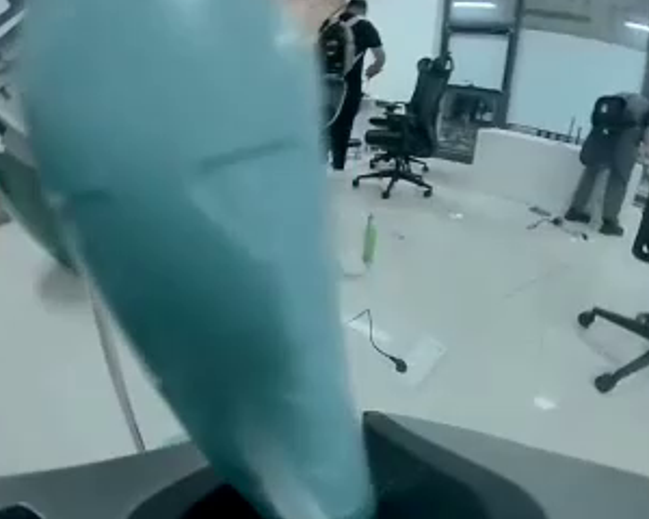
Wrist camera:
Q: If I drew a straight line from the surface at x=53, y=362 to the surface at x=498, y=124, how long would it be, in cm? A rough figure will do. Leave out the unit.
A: 455
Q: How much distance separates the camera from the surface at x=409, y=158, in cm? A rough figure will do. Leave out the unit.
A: 263
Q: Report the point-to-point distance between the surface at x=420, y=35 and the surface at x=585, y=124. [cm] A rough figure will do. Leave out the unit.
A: 229
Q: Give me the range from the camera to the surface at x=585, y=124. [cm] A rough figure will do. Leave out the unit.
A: 297
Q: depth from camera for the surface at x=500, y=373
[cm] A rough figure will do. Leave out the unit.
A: 92
